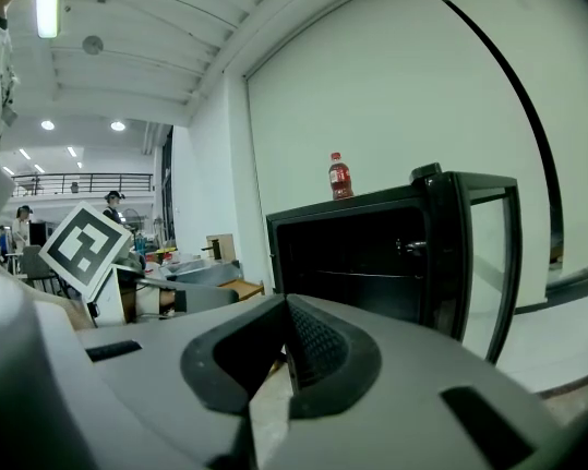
Is the spot at pixel 394,137 more distant from the camera than 30 centimeters?
A) No
B) Yes
Answer:
B)
Is the spot at pixel 189,120 more distant from the camera than 100 centimeters?
A) Yes
B) No
Answer:
A)
Is the spot at pixel 387,154 more distant from the camera than 100 centimeters?
A) No
B) Yes
Answer:
A)
Is the spot at pixel 267,279 more distant from the camera than 100 centimeters?
A) No
B) Yes
Answer:
B)
